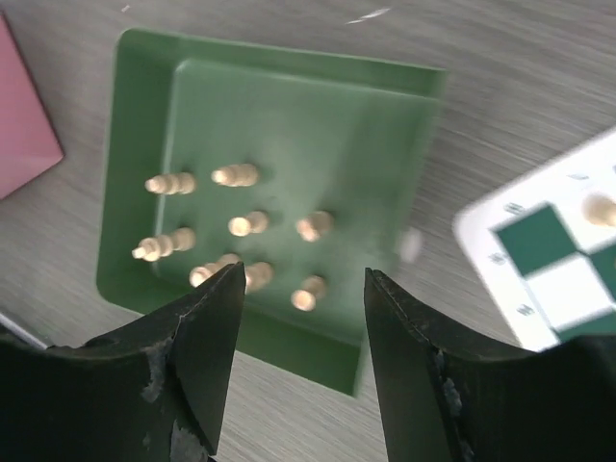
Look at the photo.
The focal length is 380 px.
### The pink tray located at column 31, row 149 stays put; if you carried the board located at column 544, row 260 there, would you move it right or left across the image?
Left

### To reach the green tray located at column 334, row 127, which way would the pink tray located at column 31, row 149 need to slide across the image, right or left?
Right

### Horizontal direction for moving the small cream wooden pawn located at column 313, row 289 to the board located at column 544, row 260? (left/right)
Right

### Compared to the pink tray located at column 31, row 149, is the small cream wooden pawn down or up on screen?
Down

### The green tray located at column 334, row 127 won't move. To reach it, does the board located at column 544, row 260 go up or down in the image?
Up

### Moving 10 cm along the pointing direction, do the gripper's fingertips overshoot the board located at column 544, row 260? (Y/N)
Y

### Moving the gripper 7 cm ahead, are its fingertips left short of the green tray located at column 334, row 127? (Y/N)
Y

